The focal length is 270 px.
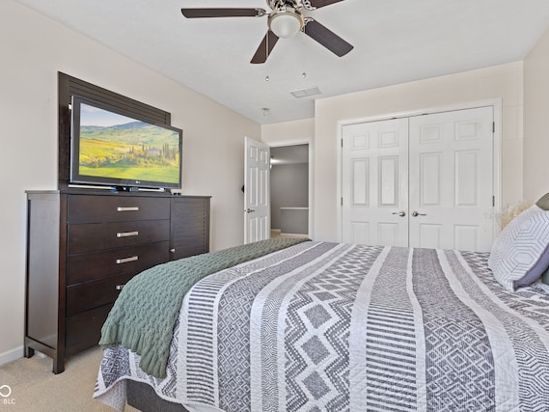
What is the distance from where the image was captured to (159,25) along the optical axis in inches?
86.8

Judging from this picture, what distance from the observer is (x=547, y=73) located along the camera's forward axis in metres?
2.24

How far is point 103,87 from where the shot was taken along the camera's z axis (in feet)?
8.31

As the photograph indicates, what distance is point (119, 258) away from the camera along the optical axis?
7.00 ft

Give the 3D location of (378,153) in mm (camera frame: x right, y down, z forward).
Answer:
(1319, -658, 3421)

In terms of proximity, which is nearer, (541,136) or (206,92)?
(541,136)

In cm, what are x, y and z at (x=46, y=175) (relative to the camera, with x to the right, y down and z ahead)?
(-176, -24, 215)

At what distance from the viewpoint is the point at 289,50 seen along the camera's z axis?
2556 millimetres

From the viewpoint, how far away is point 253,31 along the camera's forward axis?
7.42 ft

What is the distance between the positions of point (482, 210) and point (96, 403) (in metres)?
3.67

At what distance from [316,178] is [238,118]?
166cm

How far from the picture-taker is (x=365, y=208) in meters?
3.50

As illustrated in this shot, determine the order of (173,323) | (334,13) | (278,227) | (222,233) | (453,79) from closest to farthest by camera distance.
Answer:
(173,323)
(334,13)
(453,79)
(222,233)
(278,227)

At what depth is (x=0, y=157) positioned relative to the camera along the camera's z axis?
75.3 inches

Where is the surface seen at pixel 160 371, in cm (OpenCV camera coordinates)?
(-44, 64, 106)

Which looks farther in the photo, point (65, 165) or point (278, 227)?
point (278, 227)

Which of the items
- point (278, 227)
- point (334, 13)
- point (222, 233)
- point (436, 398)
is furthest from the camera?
point (278, 227)

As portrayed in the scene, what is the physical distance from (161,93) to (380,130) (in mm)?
2647

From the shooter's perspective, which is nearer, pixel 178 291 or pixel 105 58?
pixel 178 291

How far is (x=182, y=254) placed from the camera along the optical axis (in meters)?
2.74

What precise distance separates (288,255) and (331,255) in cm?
28

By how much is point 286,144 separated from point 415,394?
4440 mm

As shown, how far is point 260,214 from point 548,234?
12.2 feet
